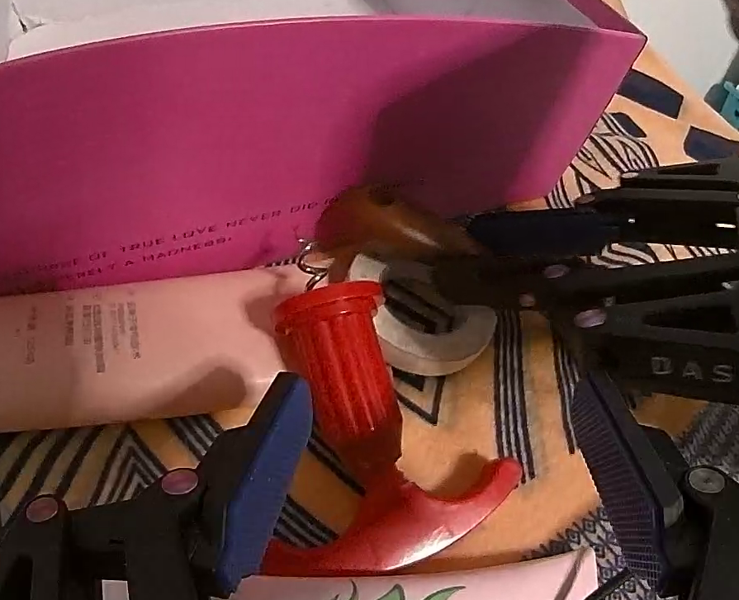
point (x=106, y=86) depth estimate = 10.4 cm
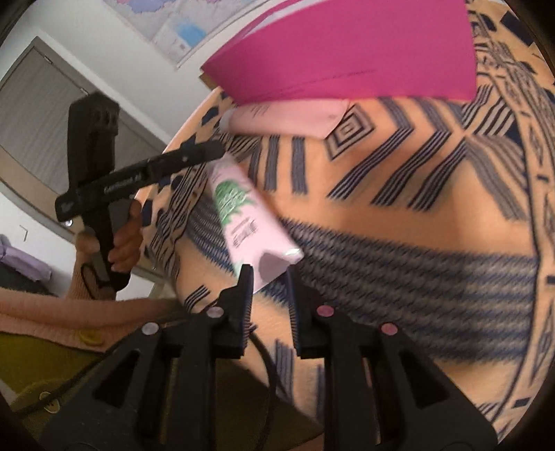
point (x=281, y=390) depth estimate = 9.5 cm
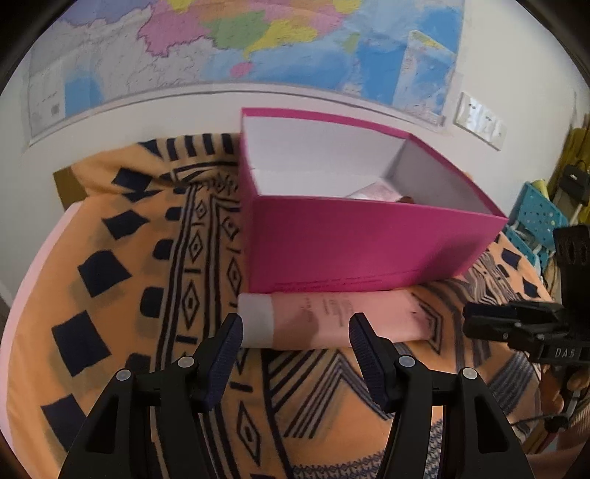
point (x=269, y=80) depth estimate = 26.9 cm
